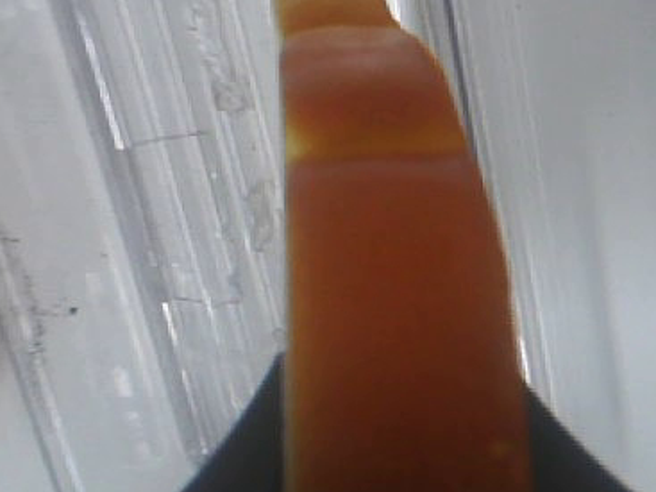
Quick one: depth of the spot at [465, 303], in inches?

approx. 2.8 in

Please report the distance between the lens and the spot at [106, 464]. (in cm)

approx. 32.3 cm

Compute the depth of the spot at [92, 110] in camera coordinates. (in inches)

approx. 10.4 in

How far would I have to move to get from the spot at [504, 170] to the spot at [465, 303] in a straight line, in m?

approx. 0.169 m

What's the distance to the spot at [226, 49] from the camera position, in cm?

approx. 24.3 cm

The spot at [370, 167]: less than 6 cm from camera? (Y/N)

N

